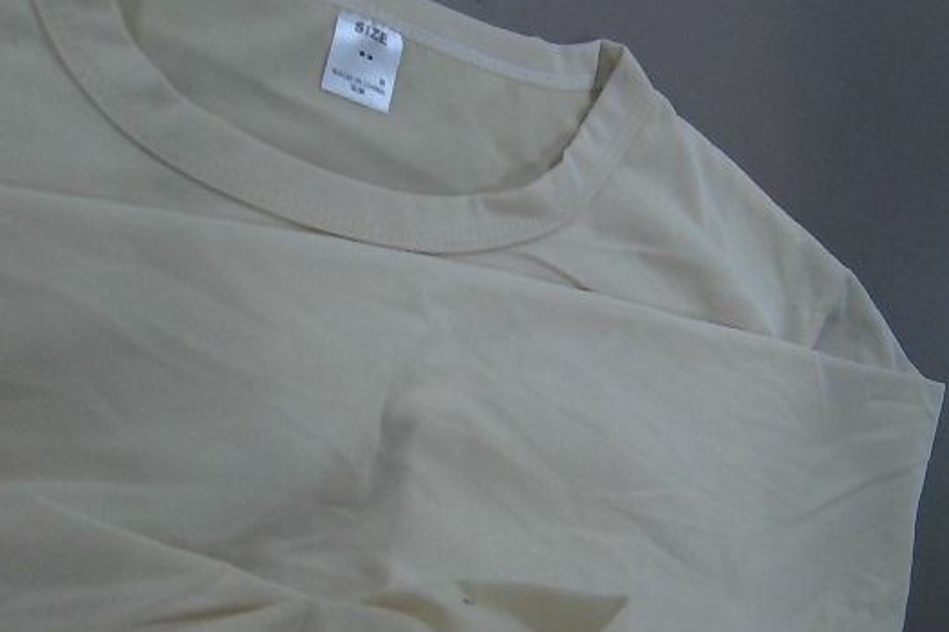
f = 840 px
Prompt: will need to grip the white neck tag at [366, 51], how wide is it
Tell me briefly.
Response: Close to 0.8 inches.

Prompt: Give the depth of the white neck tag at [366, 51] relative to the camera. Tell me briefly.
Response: The camera is 9.7 inches from the white neck tag at [366, 51].

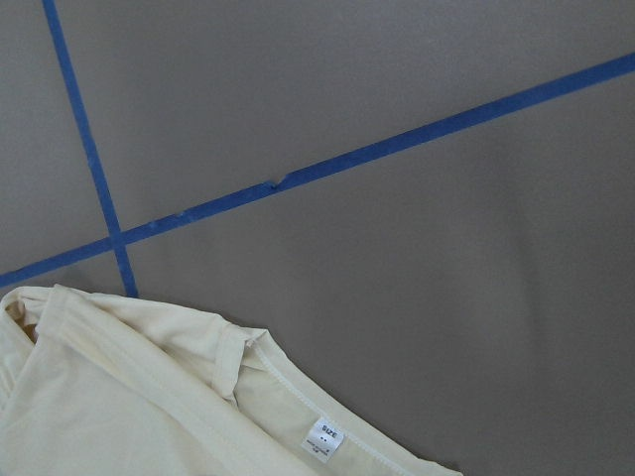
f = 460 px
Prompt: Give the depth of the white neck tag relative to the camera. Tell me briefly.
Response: The camera is 11.7 inches from the white neck tag.

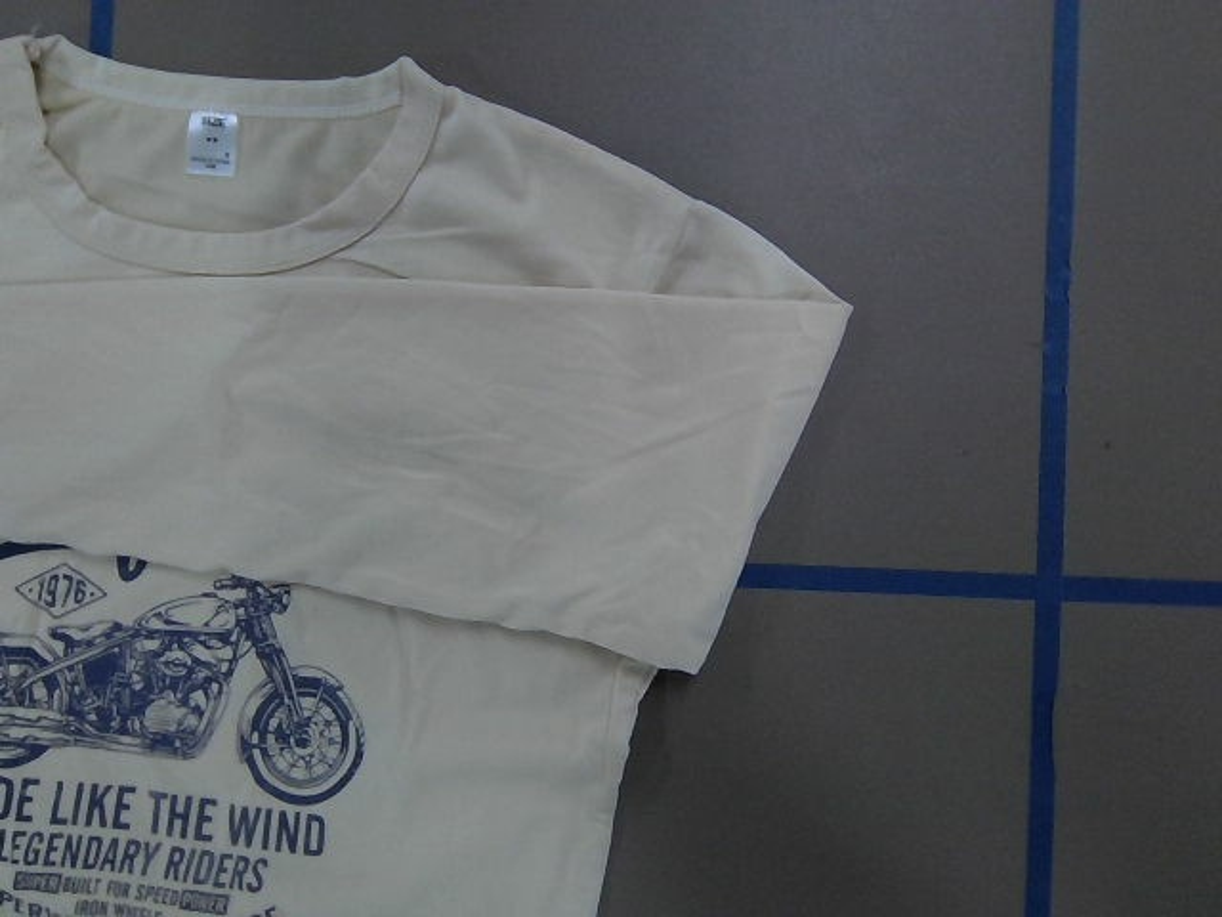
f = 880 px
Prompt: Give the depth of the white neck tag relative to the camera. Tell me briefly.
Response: The camera is 14.4 inches from the white neck tag.

